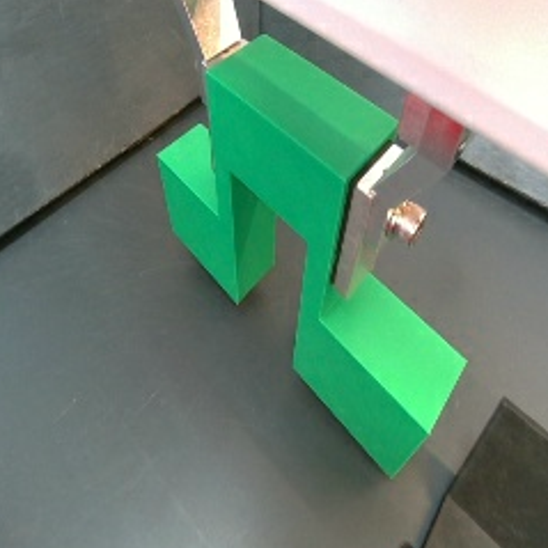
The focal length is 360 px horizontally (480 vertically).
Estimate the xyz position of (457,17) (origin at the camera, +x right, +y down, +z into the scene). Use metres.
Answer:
(0.032, -0.033, 0.063)

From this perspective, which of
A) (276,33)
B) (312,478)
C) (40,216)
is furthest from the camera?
(276,33)

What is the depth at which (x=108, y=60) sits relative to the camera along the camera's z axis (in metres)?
0.273

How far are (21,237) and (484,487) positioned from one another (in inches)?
11.53

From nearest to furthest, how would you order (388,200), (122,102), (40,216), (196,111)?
1. (388,200)
2. (40,216)
3. (122,102)
4. (196,111)

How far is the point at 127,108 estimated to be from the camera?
28.2cm

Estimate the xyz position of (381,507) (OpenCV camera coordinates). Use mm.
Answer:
(49, 80, 163)

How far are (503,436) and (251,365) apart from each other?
0.118 metres

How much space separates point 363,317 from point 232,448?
7.9cm

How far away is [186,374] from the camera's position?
0.194 m

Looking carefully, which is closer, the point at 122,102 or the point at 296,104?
the point at 296,104

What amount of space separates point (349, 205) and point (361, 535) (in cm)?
11.0

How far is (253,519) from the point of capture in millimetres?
159

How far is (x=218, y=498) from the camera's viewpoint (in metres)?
0.163

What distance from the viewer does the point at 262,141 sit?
0.431 ft

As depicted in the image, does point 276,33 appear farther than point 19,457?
Yes

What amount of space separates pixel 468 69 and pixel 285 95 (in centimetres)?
7.9

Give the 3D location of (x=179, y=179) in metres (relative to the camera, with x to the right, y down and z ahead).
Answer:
(-0.052, -0.039, 0.199)

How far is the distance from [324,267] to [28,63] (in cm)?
24.2

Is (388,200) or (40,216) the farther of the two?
(40,216)

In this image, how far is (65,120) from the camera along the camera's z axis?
25.6 cm

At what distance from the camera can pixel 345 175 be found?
0.366 ft

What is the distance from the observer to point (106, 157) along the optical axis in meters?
0.273
